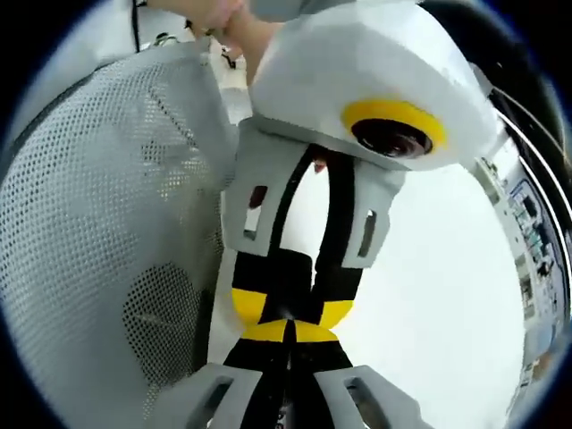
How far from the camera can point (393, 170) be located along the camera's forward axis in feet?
0.288

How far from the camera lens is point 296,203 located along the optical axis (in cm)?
21.2

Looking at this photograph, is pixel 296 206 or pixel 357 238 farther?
pixel 296 206

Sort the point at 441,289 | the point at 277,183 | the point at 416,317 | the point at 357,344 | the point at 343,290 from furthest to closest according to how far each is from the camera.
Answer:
1. the point at 441,289
2. the point at 416,317
3. the point at 357,344
4. the point at 343,290
5. the point at 277,183

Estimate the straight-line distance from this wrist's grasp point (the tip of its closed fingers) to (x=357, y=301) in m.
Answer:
0.071

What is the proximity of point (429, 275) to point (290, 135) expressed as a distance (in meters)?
0.256

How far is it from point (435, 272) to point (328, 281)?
21.6cm

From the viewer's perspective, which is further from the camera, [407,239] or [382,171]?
[407,239]

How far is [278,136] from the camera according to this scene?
0.079 meters

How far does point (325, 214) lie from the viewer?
0.699 ft

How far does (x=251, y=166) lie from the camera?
0.084m

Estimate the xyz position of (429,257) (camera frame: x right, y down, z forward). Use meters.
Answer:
(0.210, 0.045, 0.218)

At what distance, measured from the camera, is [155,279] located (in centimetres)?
13.1

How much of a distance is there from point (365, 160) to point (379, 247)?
0.176 feet

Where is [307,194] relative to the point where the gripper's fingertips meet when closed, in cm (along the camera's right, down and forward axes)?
(1.3, -9.5, 9.5)

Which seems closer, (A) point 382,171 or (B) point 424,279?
(A) point 382,171

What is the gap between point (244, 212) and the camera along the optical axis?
9.3 centimetres

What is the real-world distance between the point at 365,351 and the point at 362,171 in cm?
16.1

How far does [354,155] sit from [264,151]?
0.044 metres

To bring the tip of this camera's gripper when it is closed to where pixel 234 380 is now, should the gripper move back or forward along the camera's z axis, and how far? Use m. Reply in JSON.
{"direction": "back", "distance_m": 0.080}

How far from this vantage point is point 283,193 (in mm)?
89

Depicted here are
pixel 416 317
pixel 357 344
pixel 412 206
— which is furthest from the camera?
pixel 412 206

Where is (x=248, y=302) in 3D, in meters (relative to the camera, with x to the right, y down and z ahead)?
(-0.025, 0.049, 0.115)

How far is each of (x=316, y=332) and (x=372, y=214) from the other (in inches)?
2.89

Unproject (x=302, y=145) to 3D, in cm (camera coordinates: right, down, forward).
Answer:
(0.7, -3.8, 8.1)

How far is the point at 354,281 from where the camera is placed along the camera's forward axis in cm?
11.5

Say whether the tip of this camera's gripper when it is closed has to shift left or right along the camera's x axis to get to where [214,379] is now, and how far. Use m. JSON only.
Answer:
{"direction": "left", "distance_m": 0.037}
